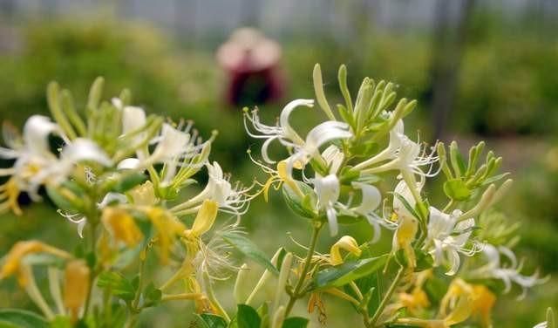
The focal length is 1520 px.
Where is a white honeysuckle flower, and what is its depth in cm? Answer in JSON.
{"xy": [402, 156], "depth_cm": 70.0}
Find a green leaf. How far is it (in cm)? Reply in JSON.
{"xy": [348, 272], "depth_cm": 67.7}
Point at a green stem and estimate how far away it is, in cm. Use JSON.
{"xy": [304, 269], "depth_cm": 68.4}
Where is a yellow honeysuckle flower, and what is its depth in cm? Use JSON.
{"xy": [76, 286], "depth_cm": 58.3}
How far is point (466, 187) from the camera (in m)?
0.707
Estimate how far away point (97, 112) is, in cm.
60.1
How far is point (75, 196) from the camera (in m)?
0.608
